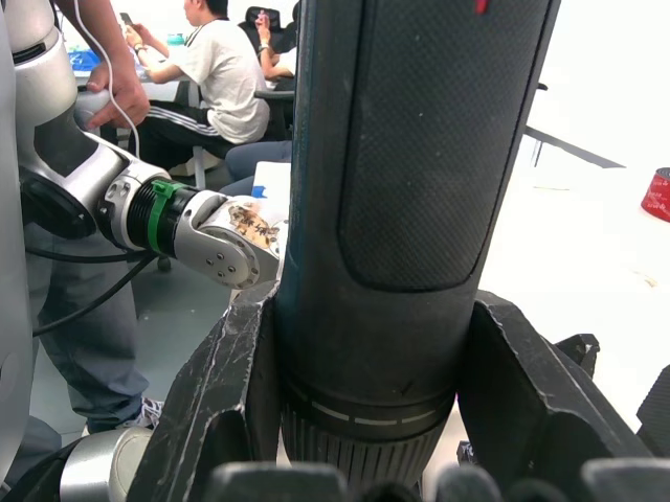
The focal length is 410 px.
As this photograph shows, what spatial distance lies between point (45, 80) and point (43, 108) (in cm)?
1.8

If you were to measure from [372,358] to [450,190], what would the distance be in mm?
30

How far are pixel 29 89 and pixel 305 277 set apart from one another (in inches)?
11.12

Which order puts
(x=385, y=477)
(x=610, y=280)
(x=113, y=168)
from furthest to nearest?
(x=610, y=280), (x=113, y=168), (x=385, y=477)

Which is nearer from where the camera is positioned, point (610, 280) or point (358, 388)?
point (358, 388)

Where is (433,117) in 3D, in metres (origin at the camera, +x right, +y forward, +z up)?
(0.013, 0.054, 0.018)

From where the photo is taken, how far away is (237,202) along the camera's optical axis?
0.297 m

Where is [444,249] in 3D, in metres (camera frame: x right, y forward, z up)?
(0.017, 0.062, 0.000)

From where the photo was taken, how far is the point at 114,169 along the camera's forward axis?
313mm

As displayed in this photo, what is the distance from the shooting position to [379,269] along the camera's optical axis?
6.1cm

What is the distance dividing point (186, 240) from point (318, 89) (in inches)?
9.92

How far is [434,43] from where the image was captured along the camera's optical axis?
51 mm

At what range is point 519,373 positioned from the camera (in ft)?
0.204

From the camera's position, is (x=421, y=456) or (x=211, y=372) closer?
(x=211, y=372)

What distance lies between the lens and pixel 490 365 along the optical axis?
0.071m

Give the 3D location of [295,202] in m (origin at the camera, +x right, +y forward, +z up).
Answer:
(-0.006, 0.066, 0.008)

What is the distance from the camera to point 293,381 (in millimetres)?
77

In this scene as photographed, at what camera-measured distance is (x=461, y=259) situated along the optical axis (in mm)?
64

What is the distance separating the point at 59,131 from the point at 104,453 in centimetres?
25.5

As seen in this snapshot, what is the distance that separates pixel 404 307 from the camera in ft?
0.211

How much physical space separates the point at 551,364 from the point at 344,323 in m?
0.032

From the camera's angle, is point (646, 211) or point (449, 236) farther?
point (646, 211)

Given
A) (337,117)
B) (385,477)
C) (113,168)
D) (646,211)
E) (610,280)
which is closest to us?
(337,117)
